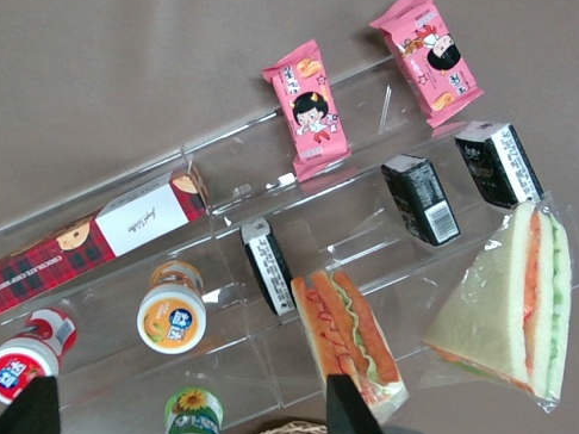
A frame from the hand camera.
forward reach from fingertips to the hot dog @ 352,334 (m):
0.163
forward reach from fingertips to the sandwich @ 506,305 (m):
0.160
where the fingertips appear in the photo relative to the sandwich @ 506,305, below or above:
below
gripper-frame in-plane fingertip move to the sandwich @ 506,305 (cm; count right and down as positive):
+20.4, +2.6
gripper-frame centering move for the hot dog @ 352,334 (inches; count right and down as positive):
+3.8, +1.9
